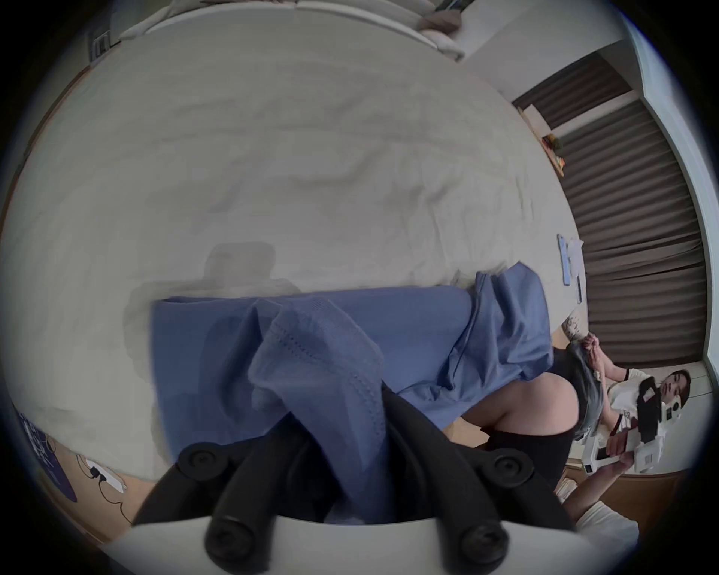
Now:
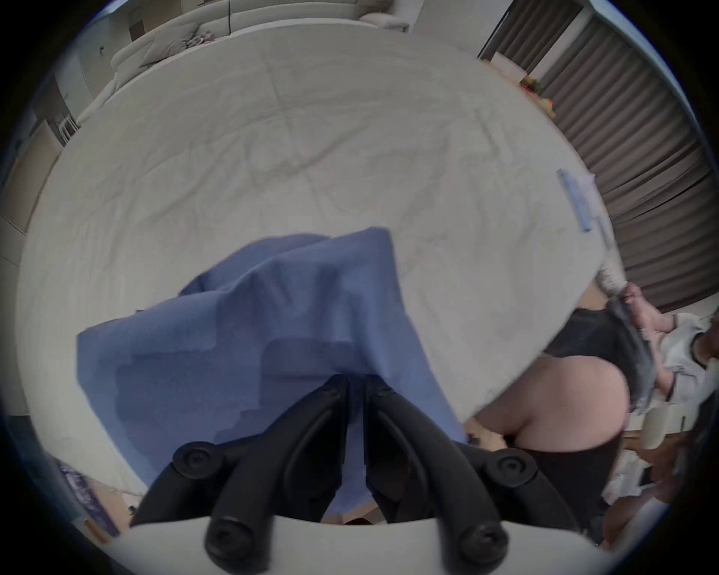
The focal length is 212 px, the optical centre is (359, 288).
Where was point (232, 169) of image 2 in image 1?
[378, 177]
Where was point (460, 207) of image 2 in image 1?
[504, 261]
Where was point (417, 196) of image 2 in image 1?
[486, 248]
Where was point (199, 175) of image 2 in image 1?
[345, 166]
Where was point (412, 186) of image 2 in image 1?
[484, 239]
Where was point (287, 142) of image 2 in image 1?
[418, 172]
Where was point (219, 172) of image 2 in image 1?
[367, 174]
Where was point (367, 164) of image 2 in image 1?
[464, 214]
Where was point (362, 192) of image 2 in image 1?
[461, 237]
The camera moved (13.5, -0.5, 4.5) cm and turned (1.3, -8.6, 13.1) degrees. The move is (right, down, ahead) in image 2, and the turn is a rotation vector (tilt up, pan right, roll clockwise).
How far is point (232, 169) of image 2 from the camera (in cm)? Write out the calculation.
Same point in image 1: (378, 177)
Lens distortion: too large to triangulate
Depth ≈ 14.7 cm
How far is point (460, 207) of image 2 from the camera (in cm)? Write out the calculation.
Same point in image 1: (504, 261)
Lens distortion: too large to triangulate
Depth ≈ 18.9 cm
